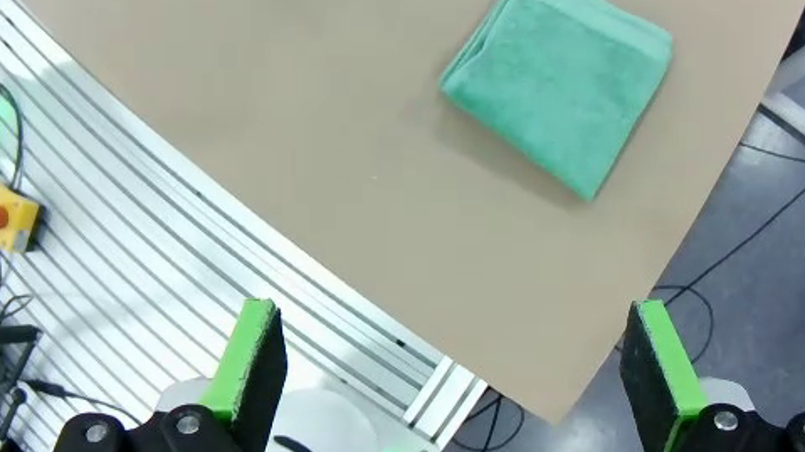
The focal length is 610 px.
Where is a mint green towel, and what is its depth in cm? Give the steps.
Location: (560, 71)
Endpoints: (488, 16), (634, 121)
Size in the image = √((634 - 488)² + (121 - 16)²) = 180 px
Real size ≈ 16.9 cm
Distance from the camera = focal length × real size / size in the image = 610 × 16.9 / 180 = 57.3 cm
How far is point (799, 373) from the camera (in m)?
1.34
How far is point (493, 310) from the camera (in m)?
0.54
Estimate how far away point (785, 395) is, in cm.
132.8
